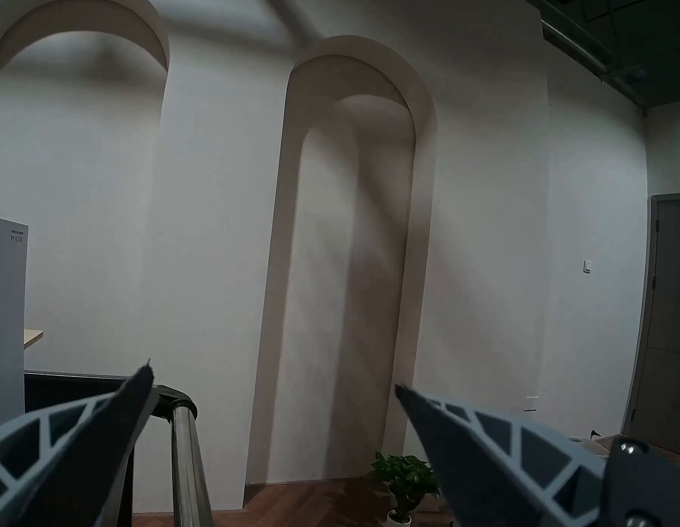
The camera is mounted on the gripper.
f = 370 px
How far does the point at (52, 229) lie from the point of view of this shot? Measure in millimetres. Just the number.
1333
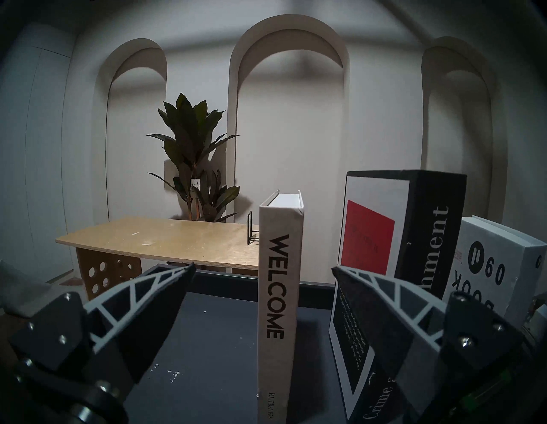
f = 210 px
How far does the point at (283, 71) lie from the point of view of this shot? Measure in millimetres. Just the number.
1471
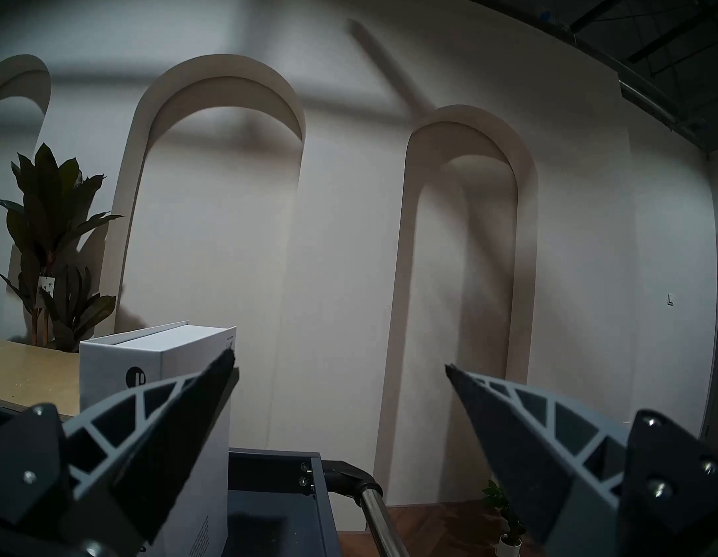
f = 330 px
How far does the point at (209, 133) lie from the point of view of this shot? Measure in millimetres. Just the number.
1574
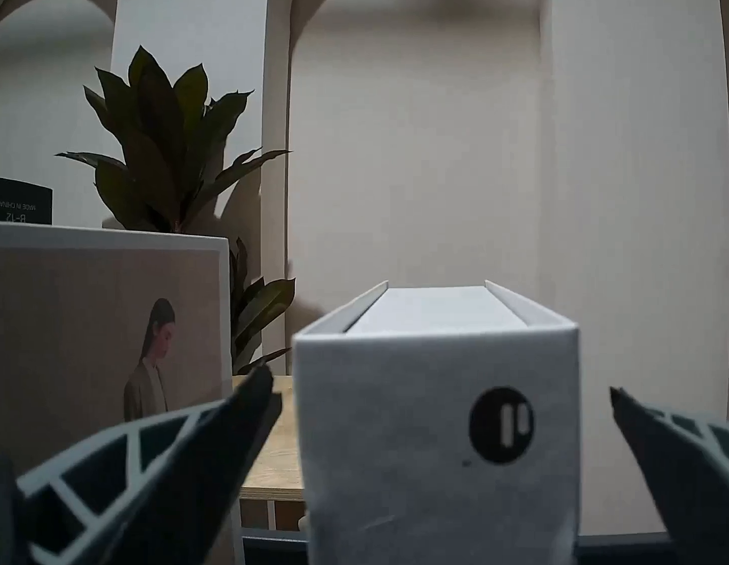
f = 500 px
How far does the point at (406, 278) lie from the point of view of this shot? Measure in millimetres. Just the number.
1539
